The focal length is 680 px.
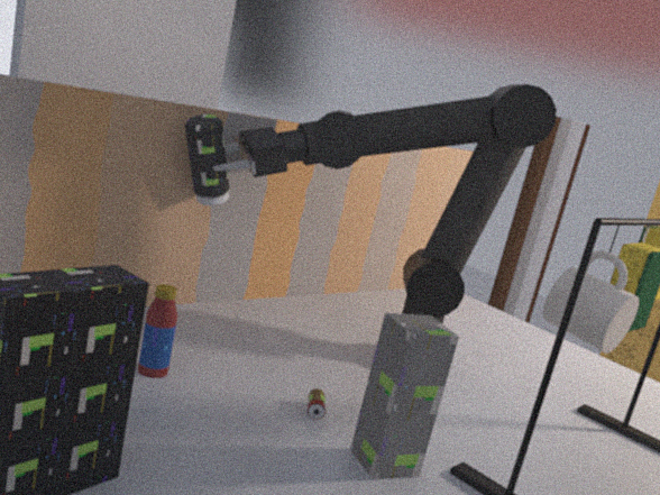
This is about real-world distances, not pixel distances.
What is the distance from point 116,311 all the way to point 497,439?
2.116 ft

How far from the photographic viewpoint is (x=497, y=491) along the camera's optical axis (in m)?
0.877

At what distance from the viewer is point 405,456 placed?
2.853 ft

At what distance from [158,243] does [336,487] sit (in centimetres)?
59.9

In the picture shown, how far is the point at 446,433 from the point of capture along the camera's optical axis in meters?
1.028

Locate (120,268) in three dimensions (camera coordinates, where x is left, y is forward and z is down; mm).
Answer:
(221, 718, 23)

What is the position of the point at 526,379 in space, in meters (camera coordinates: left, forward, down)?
(-0.383, 1.326, 0.258)

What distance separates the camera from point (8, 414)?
24.27 inches

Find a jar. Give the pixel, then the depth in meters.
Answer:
[207,157], 1.165 meters

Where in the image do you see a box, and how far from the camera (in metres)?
[47,385], 0.640 metres

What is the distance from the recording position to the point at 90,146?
1093 mm

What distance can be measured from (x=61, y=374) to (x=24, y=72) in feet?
5.465

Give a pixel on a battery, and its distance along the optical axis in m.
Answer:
[317, 404], 0.974 m

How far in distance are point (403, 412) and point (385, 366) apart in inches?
2.38

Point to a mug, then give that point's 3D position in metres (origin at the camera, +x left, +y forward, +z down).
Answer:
(594, 305), at (-0.320, 0.827, 0.071)

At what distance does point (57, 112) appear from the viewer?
104.2 cm

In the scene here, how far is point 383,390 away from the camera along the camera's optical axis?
0.857 metres

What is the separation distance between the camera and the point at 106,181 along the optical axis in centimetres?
112.9
